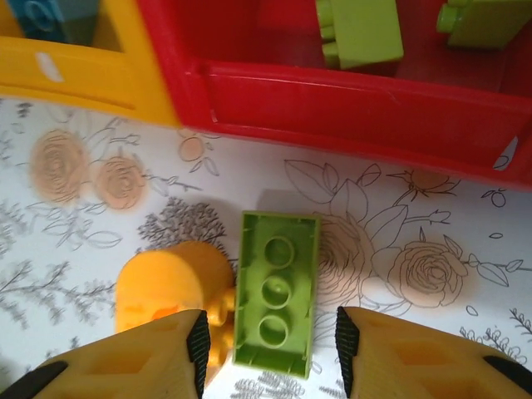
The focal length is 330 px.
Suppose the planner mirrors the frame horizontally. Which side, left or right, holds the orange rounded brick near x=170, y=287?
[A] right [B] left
[A] right

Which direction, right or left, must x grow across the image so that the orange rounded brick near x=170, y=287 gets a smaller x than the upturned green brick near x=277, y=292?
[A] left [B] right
[B] right

